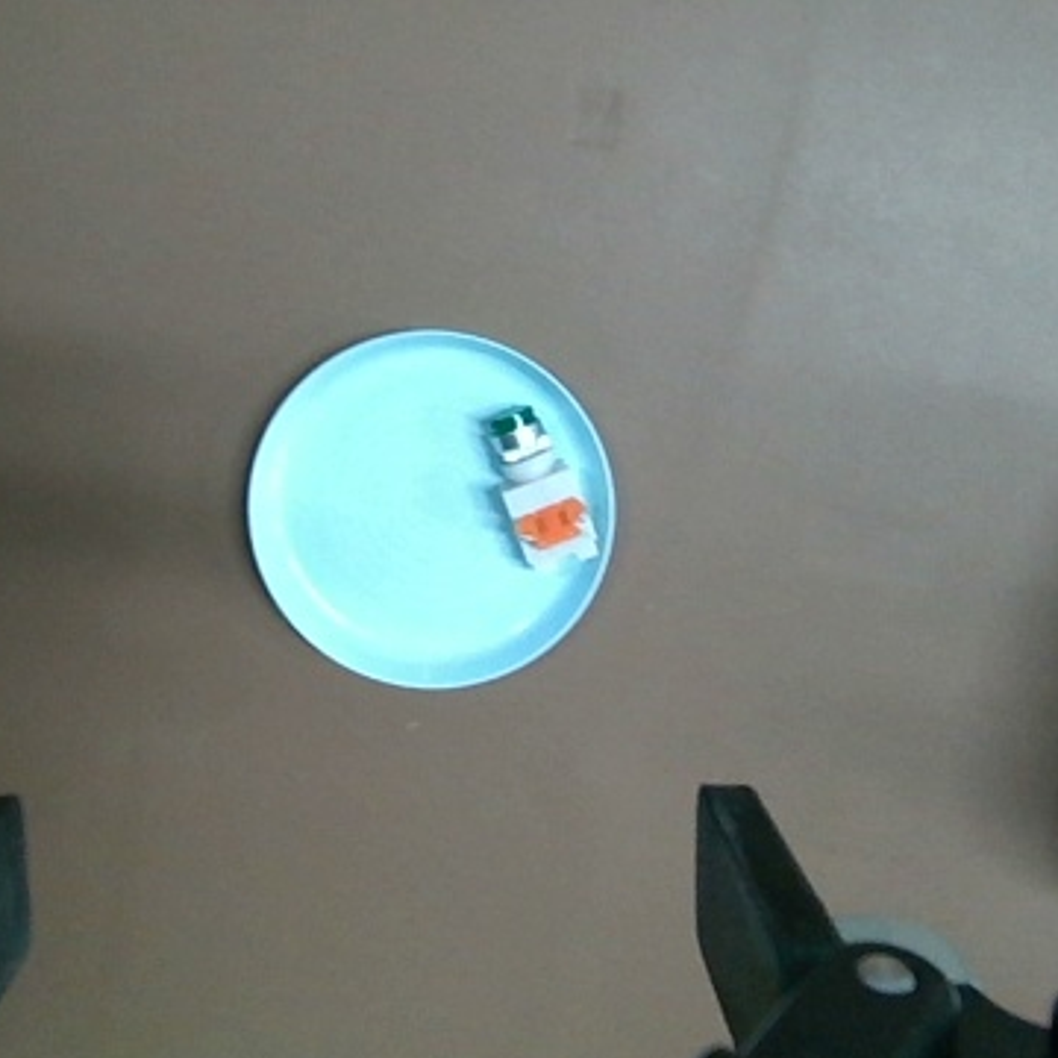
1. Ignore everything else; how wide is the light blue plate?
Options: 0.11 m | 0.19 m | 0.06 m | 0.04 m
0.19 m
2. Guess how far the light blue plate is from the lens.
Options: 0.35 m | 0.59 m | 1.01 m | 0.20 m
0.59 m
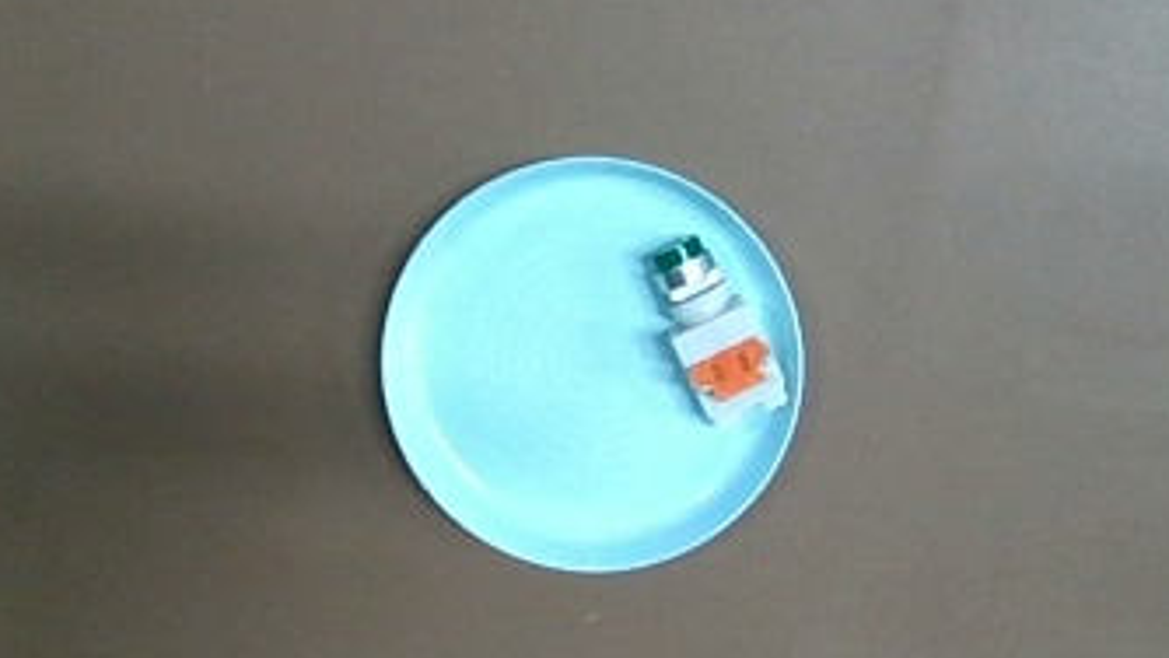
3. Guess how far the light blue plate is from the lens.
Options: 0.61 m | 0.30 m
0.61 m
